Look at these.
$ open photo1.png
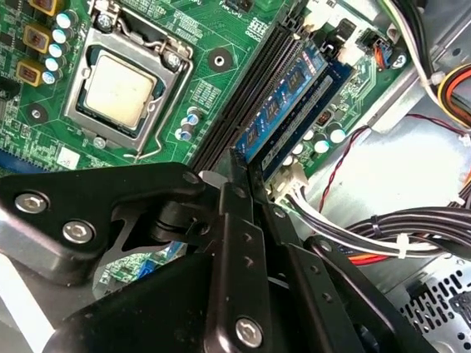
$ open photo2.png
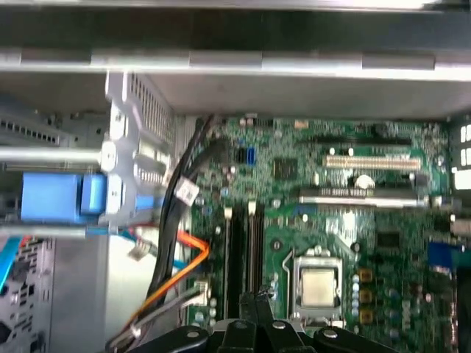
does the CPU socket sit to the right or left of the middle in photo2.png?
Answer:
right
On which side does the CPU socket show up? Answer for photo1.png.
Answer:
left
